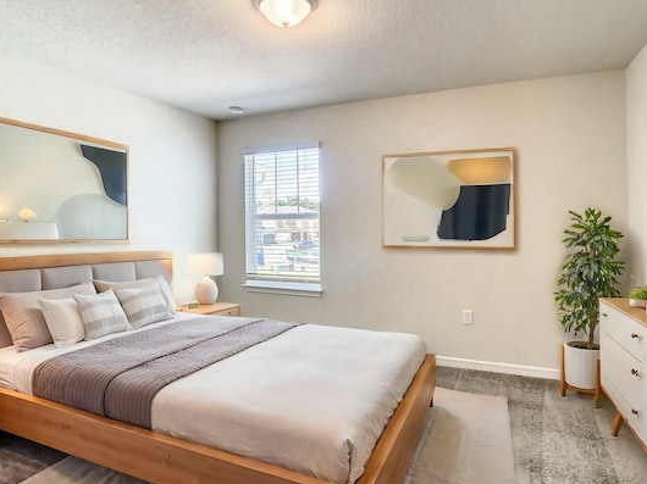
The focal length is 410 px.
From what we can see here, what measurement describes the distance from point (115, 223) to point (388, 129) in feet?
9.05

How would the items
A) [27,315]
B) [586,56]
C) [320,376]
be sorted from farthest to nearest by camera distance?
1. [586,56]
2. [27,315]
3. [320,376]

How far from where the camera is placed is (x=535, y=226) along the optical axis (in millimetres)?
3723

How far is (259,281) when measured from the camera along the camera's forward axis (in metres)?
4.81

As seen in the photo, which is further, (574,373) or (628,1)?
(574,373)

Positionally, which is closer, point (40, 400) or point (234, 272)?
point (40, 400)

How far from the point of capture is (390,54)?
3.08m

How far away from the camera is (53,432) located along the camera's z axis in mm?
2205

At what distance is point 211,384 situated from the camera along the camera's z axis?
2027 millimetres

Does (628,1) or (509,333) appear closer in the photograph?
(628,1)

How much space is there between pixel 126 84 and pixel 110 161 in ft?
2.30

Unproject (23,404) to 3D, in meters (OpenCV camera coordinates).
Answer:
(-1.69, 0.92, 2.30)

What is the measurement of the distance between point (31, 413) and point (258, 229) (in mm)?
2914

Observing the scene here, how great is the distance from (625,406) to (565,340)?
4.10ft

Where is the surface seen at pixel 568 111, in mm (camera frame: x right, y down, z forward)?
(2080, -1116, 3584)

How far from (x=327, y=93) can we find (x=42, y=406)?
3.32 meters

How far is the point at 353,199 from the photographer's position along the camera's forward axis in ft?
14.3

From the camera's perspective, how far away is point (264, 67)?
3.30 metres

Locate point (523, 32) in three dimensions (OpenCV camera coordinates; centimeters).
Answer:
(132, -139, 277)

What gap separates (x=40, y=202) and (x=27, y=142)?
46cm

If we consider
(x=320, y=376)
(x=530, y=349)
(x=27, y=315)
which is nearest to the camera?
(x=320, y=376)

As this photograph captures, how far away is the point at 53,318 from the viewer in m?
2.70

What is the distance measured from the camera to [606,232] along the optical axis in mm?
3260
